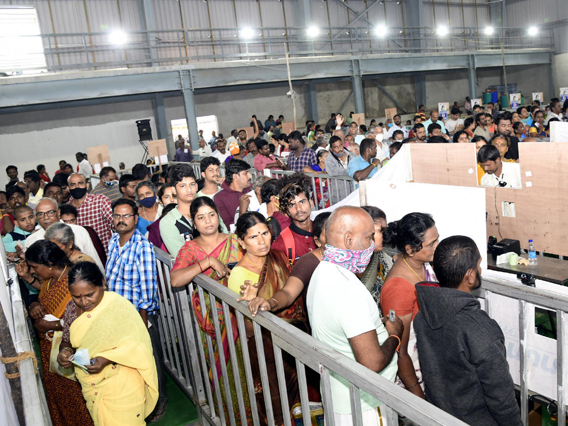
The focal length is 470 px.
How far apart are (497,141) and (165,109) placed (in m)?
13.5

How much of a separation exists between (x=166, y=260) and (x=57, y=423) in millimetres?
1365

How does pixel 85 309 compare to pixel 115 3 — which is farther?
pixel 115 3

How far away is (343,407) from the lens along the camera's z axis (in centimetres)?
211

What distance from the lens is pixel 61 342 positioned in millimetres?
2933

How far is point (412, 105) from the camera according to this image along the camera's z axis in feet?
79.9

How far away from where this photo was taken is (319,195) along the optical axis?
287 inches

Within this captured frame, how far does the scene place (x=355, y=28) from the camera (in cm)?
1820

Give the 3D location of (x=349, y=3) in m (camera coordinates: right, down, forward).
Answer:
(3.20, -10.20, 22.82)

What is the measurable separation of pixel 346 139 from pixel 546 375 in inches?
325

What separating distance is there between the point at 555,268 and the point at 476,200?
167cm

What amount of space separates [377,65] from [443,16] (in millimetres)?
10501

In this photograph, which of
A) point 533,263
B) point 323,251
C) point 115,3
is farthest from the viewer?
point 115,3

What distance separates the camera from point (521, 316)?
7.79ft

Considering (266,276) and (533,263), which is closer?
(266,276)

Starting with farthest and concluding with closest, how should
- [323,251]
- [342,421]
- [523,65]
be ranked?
[523,65]
[323,251]
[342,421]

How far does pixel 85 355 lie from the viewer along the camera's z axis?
2.58 m

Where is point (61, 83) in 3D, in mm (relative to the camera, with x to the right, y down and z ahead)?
(-5761, -3357, 12027)

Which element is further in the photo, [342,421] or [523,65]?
[523,65]

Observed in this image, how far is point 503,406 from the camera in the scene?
2.05m

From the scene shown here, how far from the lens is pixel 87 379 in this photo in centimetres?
275

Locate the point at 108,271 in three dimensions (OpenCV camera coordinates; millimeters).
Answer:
(-1377, 457, 3626)

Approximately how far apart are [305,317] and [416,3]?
79.2 ft
